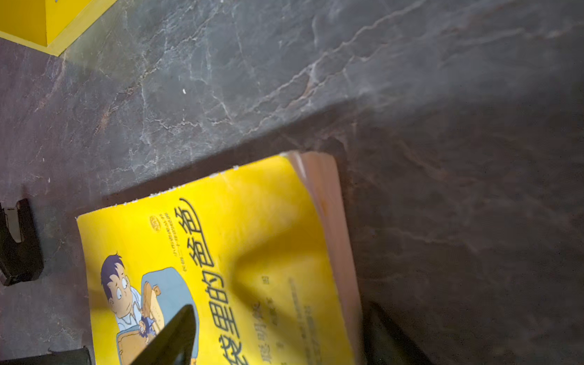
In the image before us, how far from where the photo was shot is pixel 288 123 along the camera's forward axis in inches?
4.54

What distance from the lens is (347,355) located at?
83 mm

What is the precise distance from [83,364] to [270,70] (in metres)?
0.250

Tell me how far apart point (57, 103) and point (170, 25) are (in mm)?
203

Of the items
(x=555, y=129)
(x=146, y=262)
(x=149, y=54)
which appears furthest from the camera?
(x=149, y=54)

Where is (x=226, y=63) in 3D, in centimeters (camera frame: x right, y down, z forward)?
(-3.8, -6.3, 13.3)

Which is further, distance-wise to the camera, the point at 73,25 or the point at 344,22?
the point at 73,25

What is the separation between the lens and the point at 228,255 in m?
0.102

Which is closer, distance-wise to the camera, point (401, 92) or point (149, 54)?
point (401, 92)

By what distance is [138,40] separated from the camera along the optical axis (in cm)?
17.3

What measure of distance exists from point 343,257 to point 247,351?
6.0 centimetres

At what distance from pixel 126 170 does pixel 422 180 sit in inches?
8.03

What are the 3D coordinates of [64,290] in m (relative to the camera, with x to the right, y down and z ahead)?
(-0.251, 0.112, 0.240)

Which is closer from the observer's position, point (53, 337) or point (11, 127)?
point (53, 337)

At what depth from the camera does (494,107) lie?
81mm

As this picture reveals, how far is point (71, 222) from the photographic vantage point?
23.1 centimetres

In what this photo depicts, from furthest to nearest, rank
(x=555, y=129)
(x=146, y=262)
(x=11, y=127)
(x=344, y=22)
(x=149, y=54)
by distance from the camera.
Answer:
(x=11, y=127), (x=149, y=54), (x=146, y=262), (x=344, y=22), (x=555, y=129)

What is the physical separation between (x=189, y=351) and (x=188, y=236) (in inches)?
1.80

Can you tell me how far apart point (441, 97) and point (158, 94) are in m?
0.168

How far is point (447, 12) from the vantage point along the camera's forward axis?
0.285 feet

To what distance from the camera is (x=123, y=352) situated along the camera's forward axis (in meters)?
0.156

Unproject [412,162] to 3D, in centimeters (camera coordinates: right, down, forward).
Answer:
(4.5, -0.7, 9.2)

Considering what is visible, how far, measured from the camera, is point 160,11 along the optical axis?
16.1 cm
